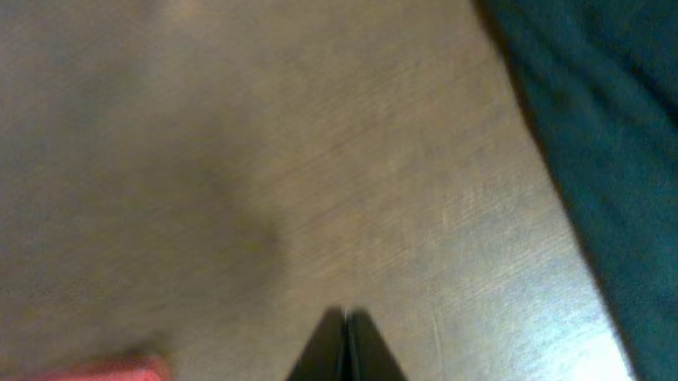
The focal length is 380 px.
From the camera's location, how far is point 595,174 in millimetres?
131

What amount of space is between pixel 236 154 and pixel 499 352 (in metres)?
0.119

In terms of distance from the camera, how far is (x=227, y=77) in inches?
5.68

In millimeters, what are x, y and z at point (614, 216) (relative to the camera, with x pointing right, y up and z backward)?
(96, -9, -130)

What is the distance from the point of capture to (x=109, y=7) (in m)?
0.148

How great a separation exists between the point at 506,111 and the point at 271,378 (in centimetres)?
12.9

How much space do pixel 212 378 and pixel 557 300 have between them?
127mm

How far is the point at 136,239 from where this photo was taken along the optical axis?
143 millimetres

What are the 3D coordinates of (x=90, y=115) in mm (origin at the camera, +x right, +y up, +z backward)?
(-96, 29, -146)

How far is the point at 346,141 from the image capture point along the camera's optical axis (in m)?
0.140

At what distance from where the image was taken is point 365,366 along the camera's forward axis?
64mm

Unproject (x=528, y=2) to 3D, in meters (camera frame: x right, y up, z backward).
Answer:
(0.069, 0.068, -0.135)

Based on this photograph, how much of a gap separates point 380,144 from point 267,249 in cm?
5.7

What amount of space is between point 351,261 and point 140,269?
78 mm

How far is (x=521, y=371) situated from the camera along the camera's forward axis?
132 millimetres

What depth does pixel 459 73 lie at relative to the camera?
14.0 centimetres

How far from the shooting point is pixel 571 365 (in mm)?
132
